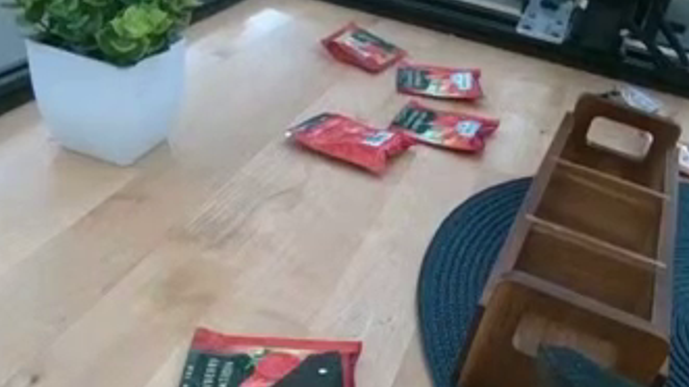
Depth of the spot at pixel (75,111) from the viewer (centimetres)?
40.2cm.

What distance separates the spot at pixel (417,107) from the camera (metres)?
0.549m.

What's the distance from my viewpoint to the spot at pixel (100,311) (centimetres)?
31.2cm.

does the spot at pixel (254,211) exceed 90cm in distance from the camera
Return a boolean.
False

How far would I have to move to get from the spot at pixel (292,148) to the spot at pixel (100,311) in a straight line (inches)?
7.6in.

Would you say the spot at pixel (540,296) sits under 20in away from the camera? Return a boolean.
True

